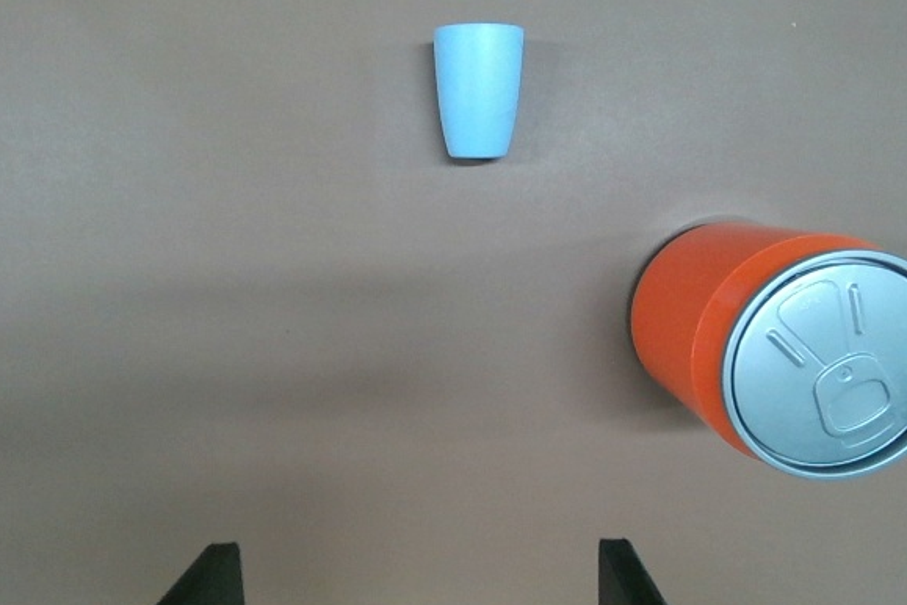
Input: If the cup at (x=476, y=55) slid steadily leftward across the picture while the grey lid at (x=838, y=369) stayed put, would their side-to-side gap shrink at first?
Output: no
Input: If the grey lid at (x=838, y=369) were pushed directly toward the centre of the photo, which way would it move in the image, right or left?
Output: left
